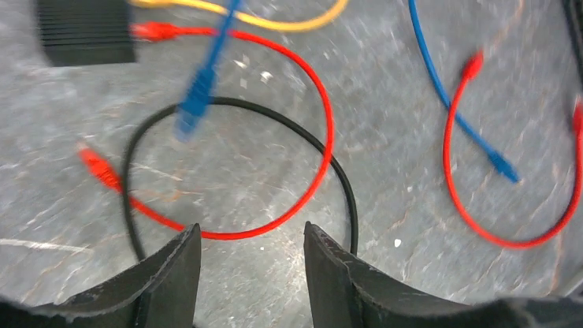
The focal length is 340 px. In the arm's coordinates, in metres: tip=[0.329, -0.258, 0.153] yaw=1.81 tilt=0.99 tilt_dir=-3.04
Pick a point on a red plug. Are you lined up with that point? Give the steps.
Red plug: at (155, 31)
Going straight down, the gripper lands at: (219, 227)
Offset right in the image ≈ -0.055 m
Offset up in the image ≈ 0.155 m
Image right, in the arm's axes = (cos(yaw), sin(yaw)) = (cos(1.81), sin(1.81)) = (-0.237, 0.972)
Image up, in the arm's axes = (-sin(yaw), cos(yaw)) = (-0.972, -0.237)
Move = offset right * image right + offset up * image up = -0.055 * (-0.237, 0.972) + 0.155 * (-0.972, -0.237) = (-0.138, -0.090) m
Target = tip + move = (0.329, -0.258) + (-0.138, -0.090) = (0.191, -0.348) m
Length of the move = sqrt((-0.138)^2 + (-0.090)^2) = 0.165 m
Lined up (within 0.02 m)? 0.165 >= 0.02, so no
